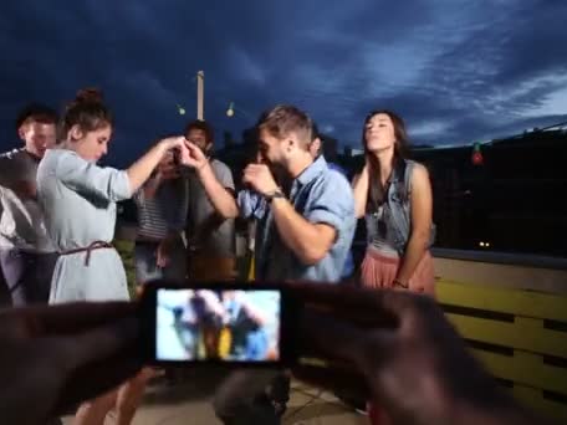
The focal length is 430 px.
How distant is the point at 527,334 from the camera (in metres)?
3.22

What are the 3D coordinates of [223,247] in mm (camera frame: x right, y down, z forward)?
(-504, 294, 3535)

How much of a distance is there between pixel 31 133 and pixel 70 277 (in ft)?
5.07

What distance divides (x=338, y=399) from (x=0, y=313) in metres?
3.49

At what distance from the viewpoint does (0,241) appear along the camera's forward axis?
3.04m

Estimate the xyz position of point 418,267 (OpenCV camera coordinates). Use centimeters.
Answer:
(80, 33, 262)

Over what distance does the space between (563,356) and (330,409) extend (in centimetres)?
170

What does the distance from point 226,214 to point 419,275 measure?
1.23 meters

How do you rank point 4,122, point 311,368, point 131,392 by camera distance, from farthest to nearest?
1. point 4,122
2. point 131,392
3. point 311,368

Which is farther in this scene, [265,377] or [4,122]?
[4,122]

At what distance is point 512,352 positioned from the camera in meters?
3.32

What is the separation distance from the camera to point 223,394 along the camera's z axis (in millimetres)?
2201

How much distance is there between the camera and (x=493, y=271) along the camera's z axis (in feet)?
10.9

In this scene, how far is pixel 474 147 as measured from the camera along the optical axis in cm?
1407

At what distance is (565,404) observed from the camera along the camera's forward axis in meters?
3.11

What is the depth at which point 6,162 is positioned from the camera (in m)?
2.81

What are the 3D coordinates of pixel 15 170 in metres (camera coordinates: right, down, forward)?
(-1.84, -0.29, 2.83)

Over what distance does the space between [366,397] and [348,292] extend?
0.19 m

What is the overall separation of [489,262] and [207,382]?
2.56m

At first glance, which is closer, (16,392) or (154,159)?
(16,392)

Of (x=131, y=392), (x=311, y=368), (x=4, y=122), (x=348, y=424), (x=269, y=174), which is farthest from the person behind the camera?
(x=4, y=122)

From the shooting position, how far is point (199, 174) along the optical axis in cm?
240
